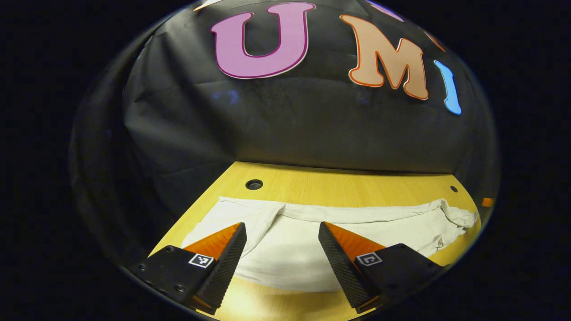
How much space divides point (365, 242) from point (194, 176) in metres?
0.604

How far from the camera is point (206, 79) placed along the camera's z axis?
13.53 inches

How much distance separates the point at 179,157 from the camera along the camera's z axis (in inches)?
17.96

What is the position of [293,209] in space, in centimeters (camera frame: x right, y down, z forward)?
(1.9, 13.4, 32.9)

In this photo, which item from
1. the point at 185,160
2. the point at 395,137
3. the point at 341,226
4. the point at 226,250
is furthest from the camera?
the point at 185,160

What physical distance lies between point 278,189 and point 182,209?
51.4 centimetres

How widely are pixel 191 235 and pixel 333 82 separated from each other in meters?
0.551

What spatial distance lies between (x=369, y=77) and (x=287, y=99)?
240mm

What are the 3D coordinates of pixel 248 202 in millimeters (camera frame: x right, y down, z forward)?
(-98, 125, 362)

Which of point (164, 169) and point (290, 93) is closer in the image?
point (290, 93)

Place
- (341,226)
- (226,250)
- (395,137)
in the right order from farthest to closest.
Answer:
(395,137) > (341,226) > (226,250)

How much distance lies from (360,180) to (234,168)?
0.467 meters

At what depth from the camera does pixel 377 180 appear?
436mm

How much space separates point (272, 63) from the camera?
29.7cm

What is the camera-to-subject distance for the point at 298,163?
0.502 metres

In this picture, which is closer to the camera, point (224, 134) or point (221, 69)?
point (221, 69)

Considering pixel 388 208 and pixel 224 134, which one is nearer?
pixel 388 208

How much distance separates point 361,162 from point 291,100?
0.315 metres

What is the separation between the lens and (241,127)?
44.6 centimetres

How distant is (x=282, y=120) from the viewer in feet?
1.338

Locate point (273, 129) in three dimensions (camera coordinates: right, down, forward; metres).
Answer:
(-0.035, -0.106, 0.432)

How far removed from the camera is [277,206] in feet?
1.100

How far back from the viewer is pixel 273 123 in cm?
42.1
